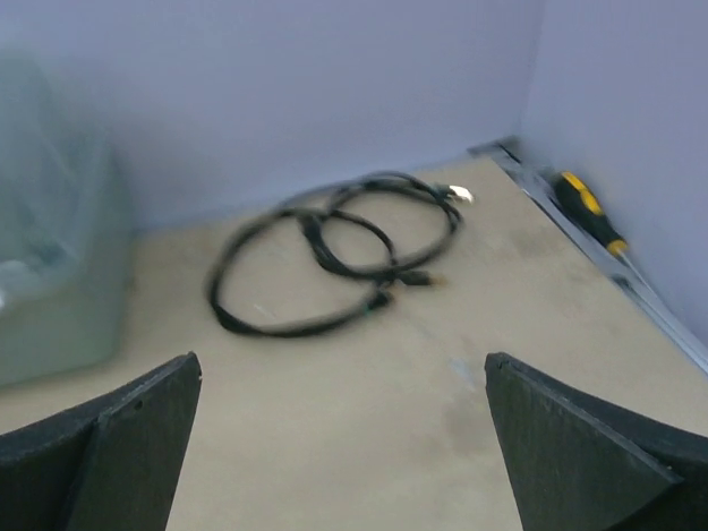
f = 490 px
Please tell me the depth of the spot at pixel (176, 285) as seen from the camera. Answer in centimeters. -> 45.1
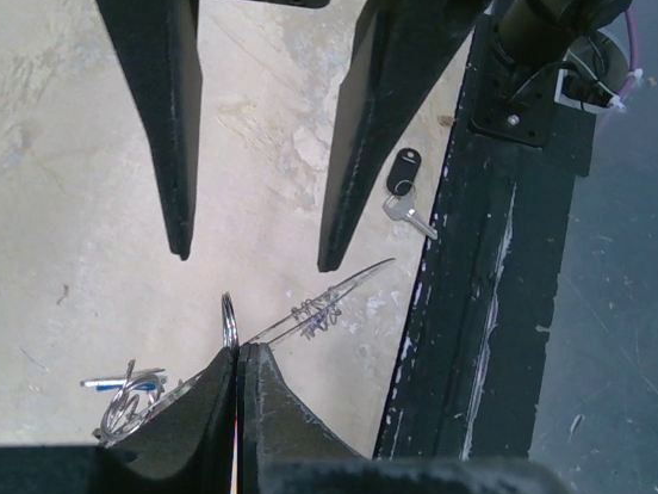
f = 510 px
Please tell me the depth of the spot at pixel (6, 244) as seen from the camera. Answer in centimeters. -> 38.8
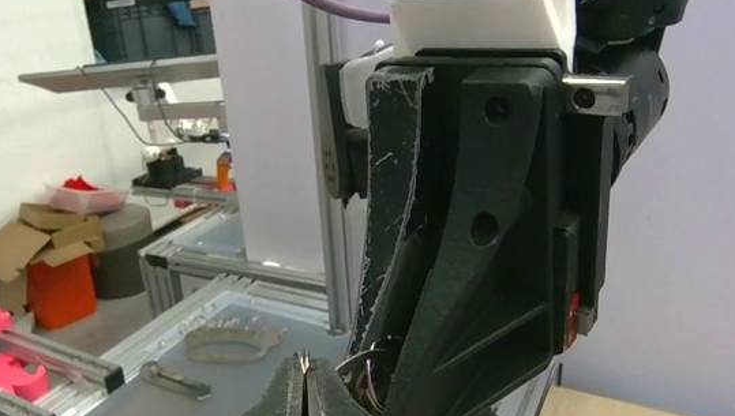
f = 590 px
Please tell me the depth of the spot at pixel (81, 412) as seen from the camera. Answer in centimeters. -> 71.9
